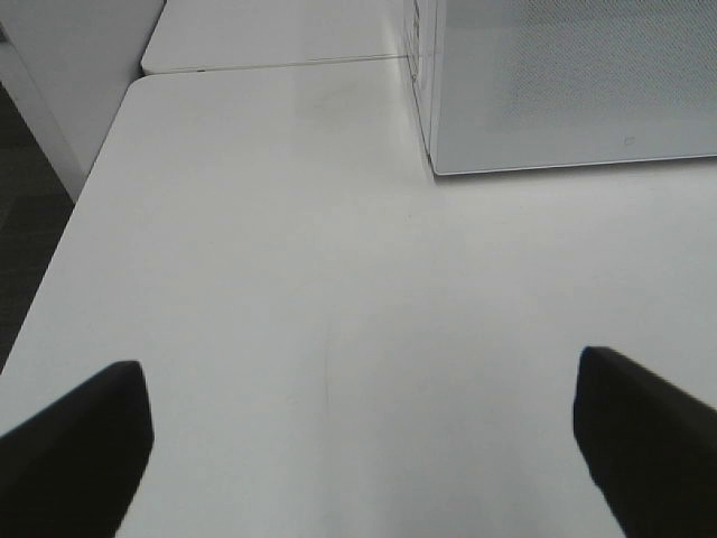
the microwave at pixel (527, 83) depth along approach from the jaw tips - 36 centimetres
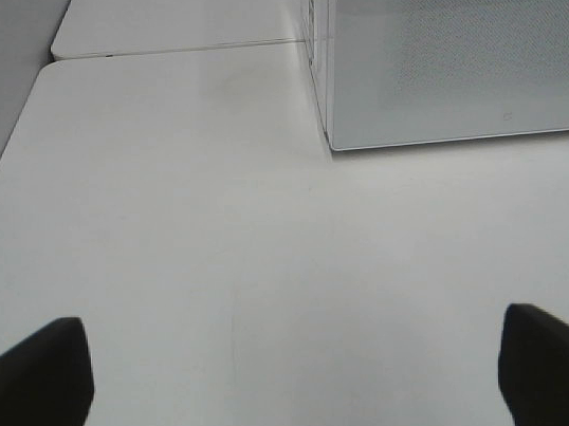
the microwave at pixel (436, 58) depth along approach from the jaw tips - 36 centimetres
